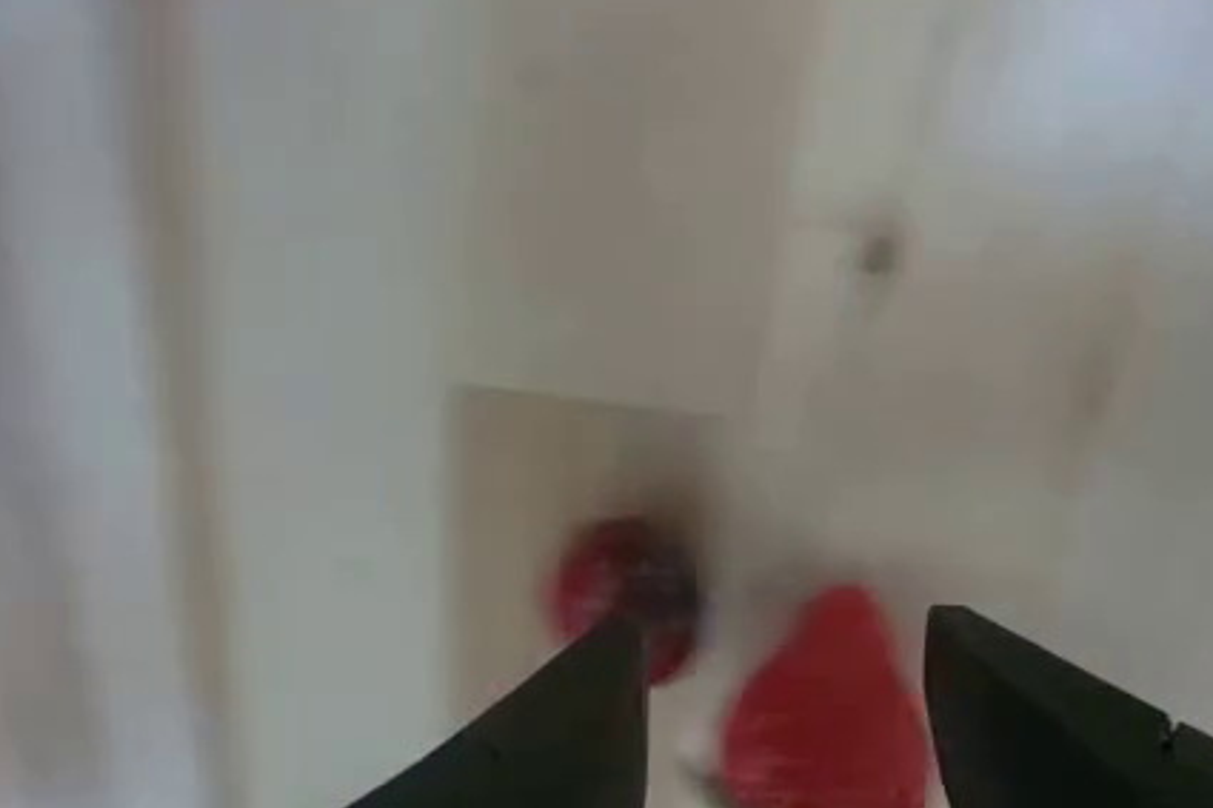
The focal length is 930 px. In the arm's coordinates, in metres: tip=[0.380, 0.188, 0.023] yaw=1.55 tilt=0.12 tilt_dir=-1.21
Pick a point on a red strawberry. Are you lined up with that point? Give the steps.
Red strawberry: at (823, 712)
Spot straight below the gripper: (793, 530)
Error right in the image ≈ 0.006 m
Error up in the image ≈ -0.025 m
Image right, in the arm's axes = (cos(yaw), sin(yaw)) = (cos(1.55), sin(1.55)) = (0.021, 1.000)
Image up, in the arm's axes = (-sin(yaw), cos(yaw)) = (-1.000, 0.021)
Move = error right × image right + error up × image up = 0.006 × (0.021, 1.000) + (-0.025) × (-1.000, 0.021) = (0.025, 0.005) m
Target = tip + move = (0.380, 0.188) + (0.025, 0.005) = (0.405, 0.193) m
Distance to move = √(0.025² + 0.005²) = 0.025 m
Lined up (within 0.02 m)? 0.025 ≥ 0.02, so no
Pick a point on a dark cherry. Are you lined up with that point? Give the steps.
Dark cherry: at (626, 592)
Spot straight below the gripper: (793, 530)
Error right in the image ≈ -0.023 m
Error up in the image ≈ -0.005 m
Image right, in the arm's axes = (cos(yaw), sin(yaw)) = (cos(1.55), sin(1.55)) = (0.021, 1.000)
Image up, in the arm's axes = (-sin(yaw), cos(yaw)) = (-1.000, 0.021)
Move = error right × image right + error up × image up = -0.023 × (0.021, 1.000) + (-0.005) × (-1.000, 0.021) = (0.005, -0.023) m
Target = tip + move = (0.380, 0.188) + (0.005, -0.023) = (0.385, 0.165) m
Distance to move = √(0.005² + (-0.023)²) = 0.024 m
Lined up (within 0.02 m)? 0.024 ≥ 0.02, so no
